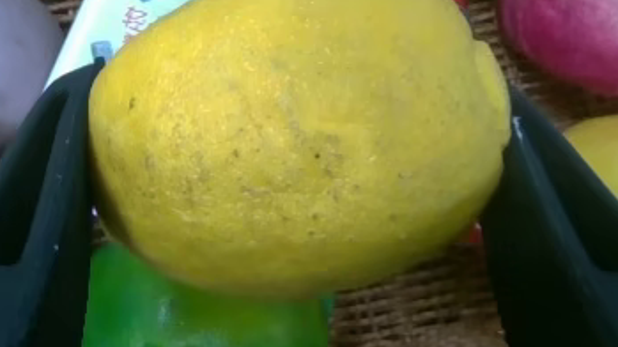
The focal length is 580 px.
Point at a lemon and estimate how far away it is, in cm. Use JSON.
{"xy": [300, 108], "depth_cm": 8.2}
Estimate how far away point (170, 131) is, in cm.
8.7
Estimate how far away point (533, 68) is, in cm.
23.0
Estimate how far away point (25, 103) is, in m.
0.170
